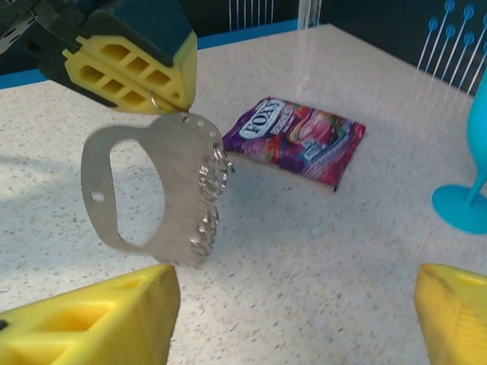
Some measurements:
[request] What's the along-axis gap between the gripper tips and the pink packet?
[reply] around 32.2 cm
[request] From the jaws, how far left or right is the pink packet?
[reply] right by 2.1 cm
